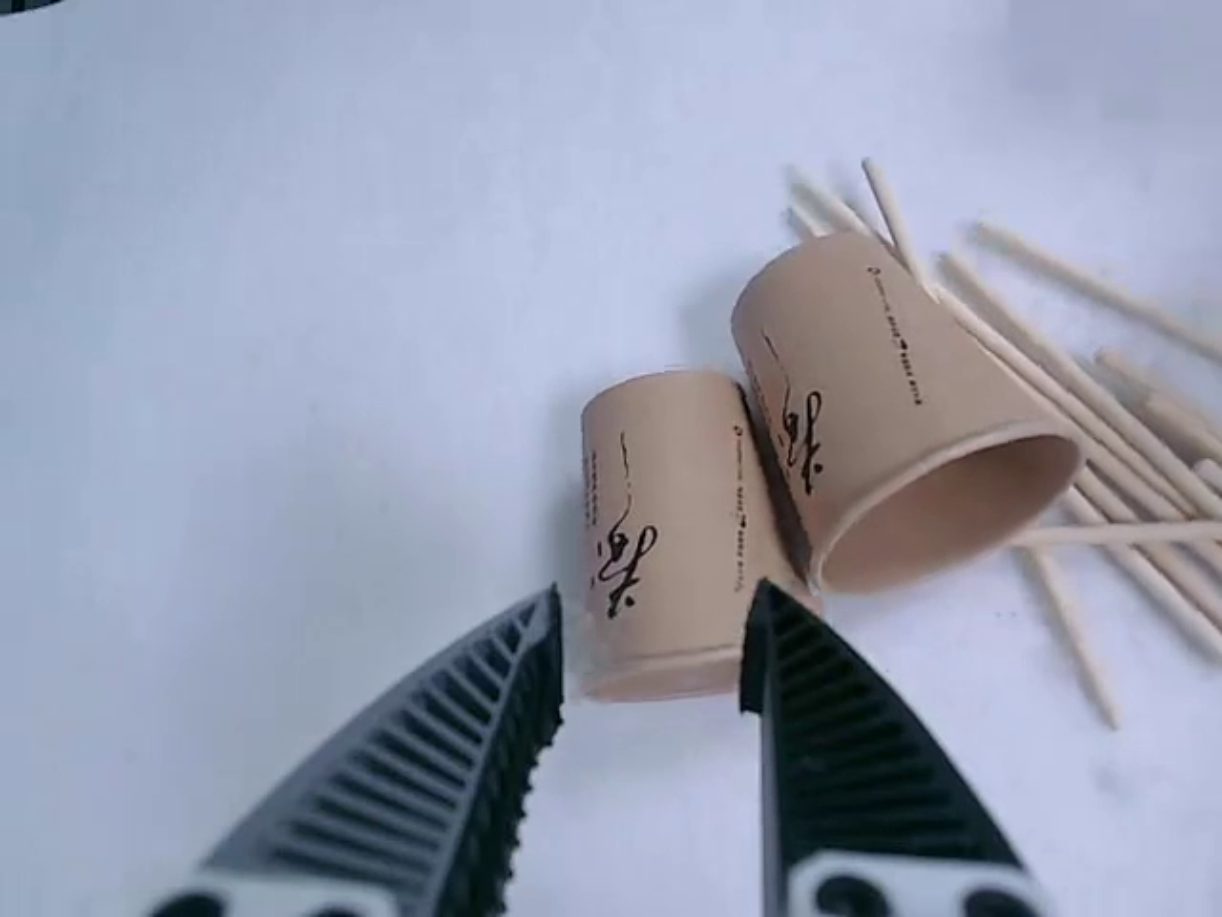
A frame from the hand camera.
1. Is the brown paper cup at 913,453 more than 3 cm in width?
Yes
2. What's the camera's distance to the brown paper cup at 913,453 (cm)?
Maybe 19.0 cm.
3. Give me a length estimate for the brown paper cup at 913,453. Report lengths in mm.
Around 95 mm long.
